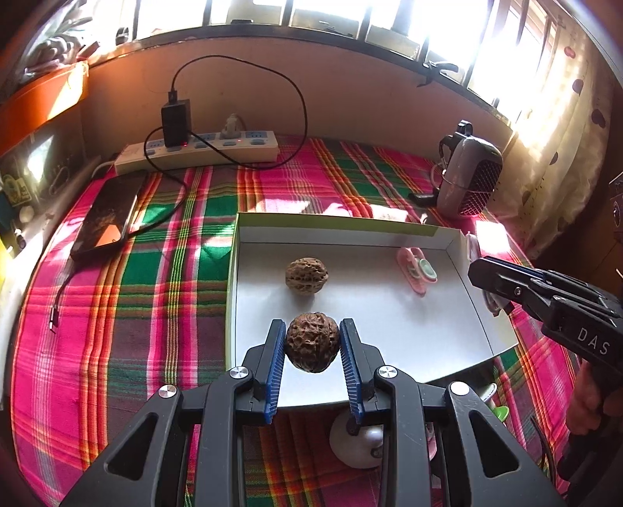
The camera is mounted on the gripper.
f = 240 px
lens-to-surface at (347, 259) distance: 8.7 in
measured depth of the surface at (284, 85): 13.3 in
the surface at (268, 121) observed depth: 15.1 in
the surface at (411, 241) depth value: 9.5 in
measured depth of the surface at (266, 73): 12.3 in
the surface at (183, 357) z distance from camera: 5.5 in
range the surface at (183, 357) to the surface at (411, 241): 9.4 in
